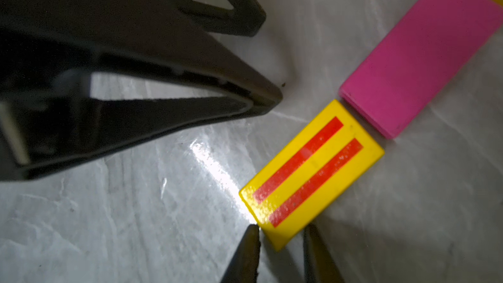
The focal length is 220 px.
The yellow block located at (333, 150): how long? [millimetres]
57 millimetres
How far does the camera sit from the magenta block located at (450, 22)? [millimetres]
83 millimetres
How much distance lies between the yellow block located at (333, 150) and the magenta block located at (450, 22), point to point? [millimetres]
64 millimetres
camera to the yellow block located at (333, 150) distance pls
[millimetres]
87 millimetres
